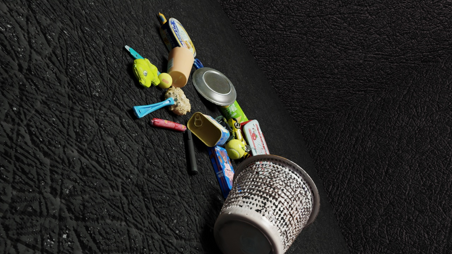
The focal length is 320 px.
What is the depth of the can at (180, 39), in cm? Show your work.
Edges: (171, 17), (194, 56)
True size: about 14.8 cm
Size in the image = sqrt((194 - 171)^2 + (56 - 17)^2) = 45 px
Depth = focal length * true size / size in the image = 320 * 14.8 / 45 = 105.2 cm
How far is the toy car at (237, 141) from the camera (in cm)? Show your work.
Edges: (230, 118), (244, 157)
True size: about 14.2 cm
Size in the image = sqrt((244 - 230)^2 + (157 - 118)^2) = 41 px
Depth = focal length * true size / size in the image = 320 * 14.2 / 41 = 110.8 cm
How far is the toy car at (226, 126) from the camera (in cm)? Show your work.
Edges: (219, 115), (231, 139)
True size: about 8.9 cm
Size in the image = sqrt((231 - 219)^2 + (139 - 115)^2) = 27 px
Depth = focal length * true size / size in the image = 320 * 8.9 / 27 = 105.5 cm
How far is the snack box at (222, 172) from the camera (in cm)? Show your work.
Edges: (207, 147), (226, 198)
True size: about 15.4 cm
Size in the image = sqrt((226 - 207)^2 + (198 - 147)^2) = 54 px
Depth = focal length * true size / size in the image = 320 * 15.4 / 54 = 91.3 cm
